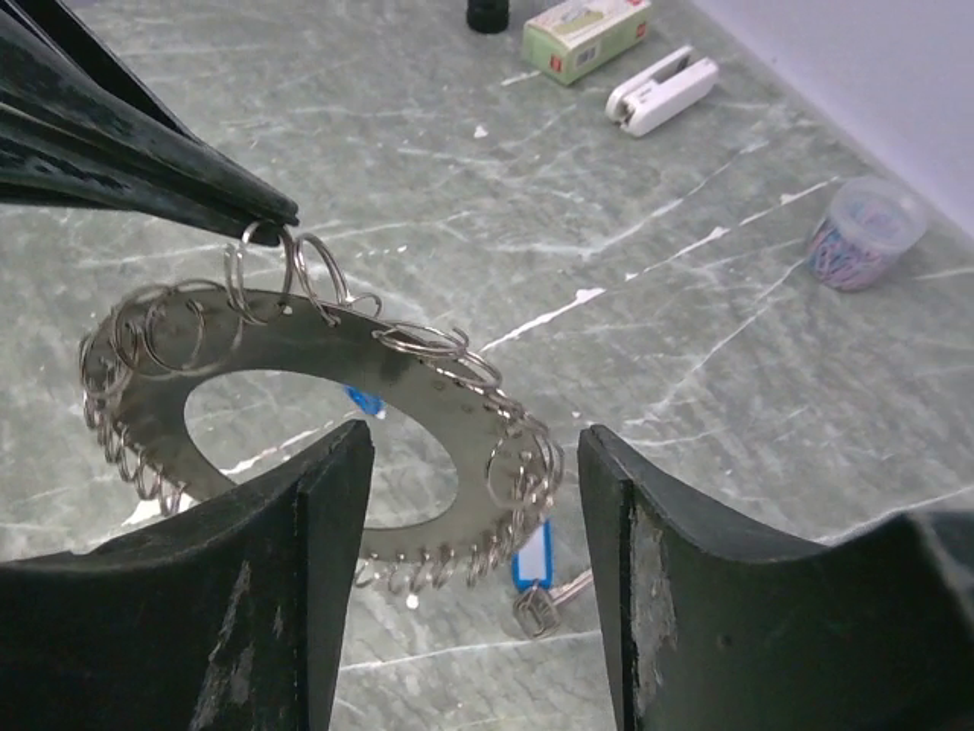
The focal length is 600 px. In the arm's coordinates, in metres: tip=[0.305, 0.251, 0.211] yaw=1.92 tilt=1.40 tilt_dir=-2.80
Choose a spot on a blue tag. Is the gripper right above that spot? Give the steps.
Blue tag: at (533, 567)
Where the gripper would land: (485, 448)
Gap right in the picture ≈ 0.028 m
Gap up in the picture ≈ 0.005 m (measured parallel to the ground, though from here the point appears below the landing spot)
Picture right, in the arm's axes = (cos(yaw), sin(yaw)) = (cos(1.92), sin(1.92)) = (-0.342, 0.940)
Picture up, in the arm's axes = (-sin(yaw), cos(yaw)) = (-0.940, -0.342)
Move = gap right × picture right + gap up × picture up = 0.028 × (-0.342, 0.940) + 0.005 × (-0.940, -0.342) = (-0.014, 0.025) m
Goal = tip + move = (0.305, 0.251) + (-0.014, 0.025) = (0.291, 0.276) m
Distance to move = √((-0.014)² + 0.025²) = 0.029 m
Lined up (within 0.02 m)? 0.029 ≥ 0.02, so no
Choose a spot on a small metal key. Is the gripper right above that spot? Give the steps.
Small metal key: at (536, 608)
Where the gripper would land: (485, 448)
Gap right in the picture ≈ 0.030 m
Gap up in the picture ≈ -0.016 m
Picture right, in the arm's axes = (cos(yaw), sin(yaw)) = (cos(1.92), sin(1.92)) = (-0.342, 0.940)
Picture up, in the arm's axes = (-sin(yaw), cos(yaw)) = (-0.940, -0.342)
Move = gap right × picture right + gap up × picture up = 0.030 × (-0.342, 0.940) + (-0.016) × (-0.940, -0.342) = (0.005, 0.034) m
Goal = tip + move = (0.305, 0.251) + (0.005, 0.034) = (0.310, 0.285) m
Distance to move = √(0.005² + 0.034²) = 0.034 m
Lined up (within 0.02 m)? 0.034 ≥ 0.02, so no
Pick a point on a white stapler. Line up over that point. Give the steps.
White stapler: at (674, 82)
Where the gripper would land: (485, 448)
Gap right in the picture ≈ 0.154 m
Gap up in the picture ≈ 0.383 m
Picture right, in the arm's axes = (cos(yaw), sin(yaw)) = (cos(1.92), sin(1.92)) = (-0.342, 0.940)
Picture up, in the arm's axes = (-sin(yaw), cos(yaw)) = (-0.940, -0.342)
Move = gap right × picture right + gap up × picture up = 0.154 × (-0.342, 0.940) + 0.383 × (-0.940, -0.342) = (-0.413, 0.014) m
Goal = tip + move = (0.305, 0.251) + (-0.413, 0.014) = (-0.108, 0.265) m
Distance to move = √((-0.413)² + 0.014²) = 0.413 m
Lined up to begin with (within 0.02 m)? 0.413 ≥ 0.02, so no
